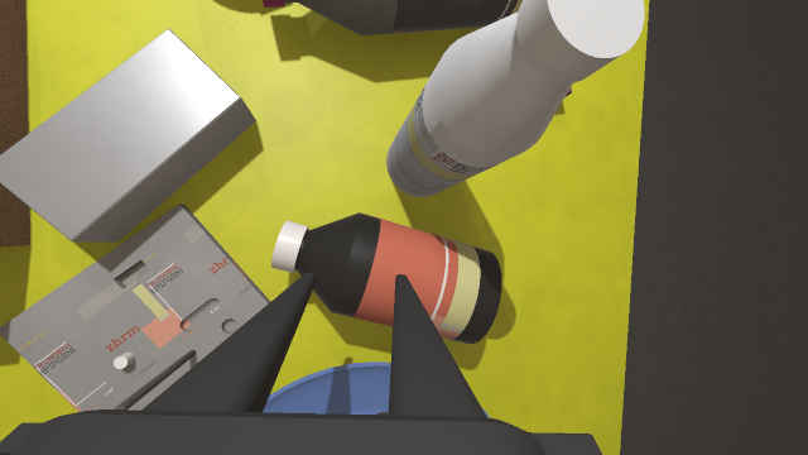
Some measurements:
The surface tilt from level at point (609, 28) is 0 degrees.
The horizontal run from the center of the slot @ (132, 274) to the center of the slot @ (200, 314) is 4.7cm.
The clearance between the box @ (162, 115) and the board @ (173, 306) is 0.5cm.
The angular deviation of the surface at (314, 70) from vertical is 90 degrees.
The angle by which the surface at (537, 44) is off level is 90 degrees.
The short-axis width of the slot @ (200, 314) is 0.8cm.
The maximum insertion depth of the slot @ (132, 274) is 0.5cm.
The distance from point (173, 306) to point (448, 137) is 20.0cm.
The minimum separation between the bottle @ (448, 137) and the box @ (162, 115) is 9.6cm.
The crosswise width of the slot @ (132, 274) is 0.8cm.
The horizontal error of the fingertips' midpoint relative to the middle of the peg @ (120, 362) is 14.4cm.
